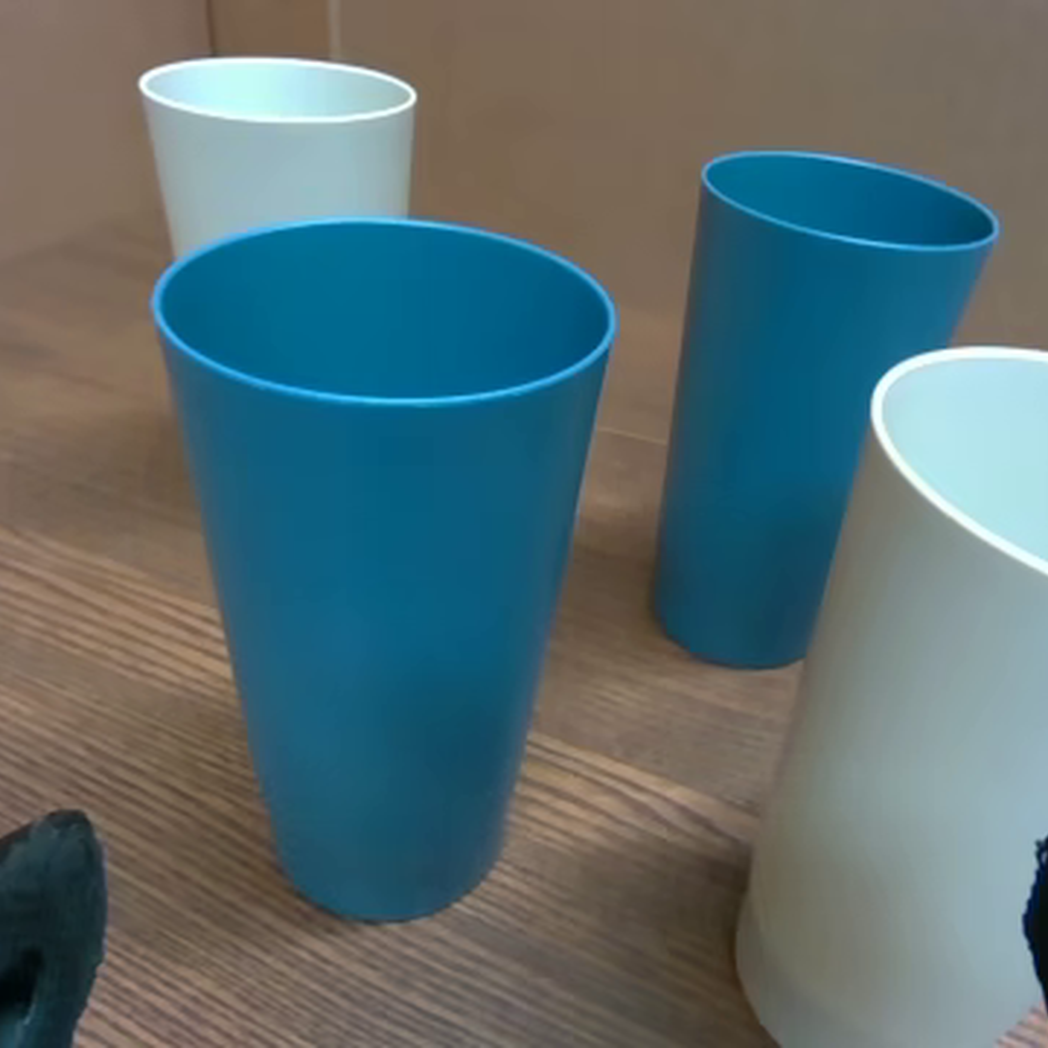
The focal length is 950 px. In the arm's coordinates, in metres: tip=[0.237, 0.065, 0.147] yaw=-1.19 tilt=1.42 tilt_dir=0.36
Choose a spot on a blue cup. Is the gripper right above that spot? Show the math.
Blue cup: pixel (388, 344)
Where the gripper would land: below the picture
Error right in the picture: about -0.046 m
Error up in the picture: about 0.160 m
Picture right, in the arm's axes = (cos(yaw), sin(yaw)) = (cos(-1.19), sin(-1.19)) = (0.372, -0.928)
Picture up, in the arm's axes = (-sin(yaw), cos(yaw)) = (0.928, 0.372)
Move = error right * picture right + error up * picture up = -0.046 * (0.372, -0.928) + 0.160 * (0.928, 0.372) = (0.131, 0.102) m
Target = tip + move = (0.237, 0.065) + (0.131, 0.102) = (0.368, 0.167) m
Length of the move = sqrt(0.131^2 + 0.102^2) = 0.166 m
Lined up (within 0.02 m)? 0.166 >= 0.02, so no
